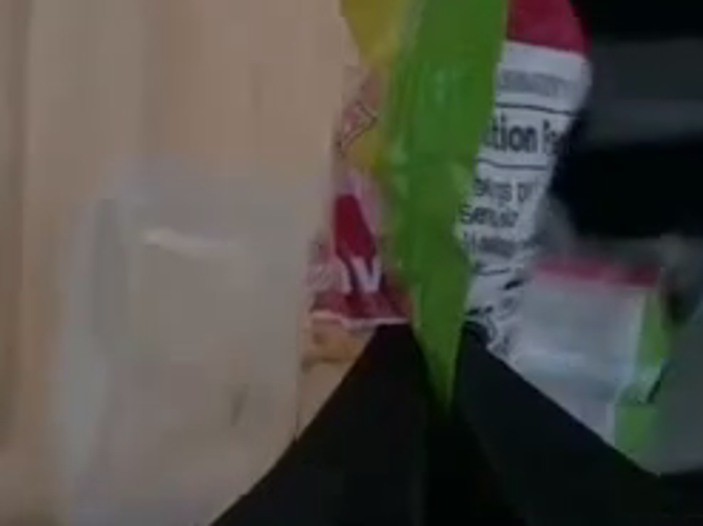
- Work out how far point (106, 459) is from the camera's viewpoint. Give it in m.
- 0.371 metres.
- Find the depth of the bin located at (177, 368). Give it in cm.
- 38.5 centimetres.
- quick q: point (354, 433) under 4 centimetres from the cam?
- No.
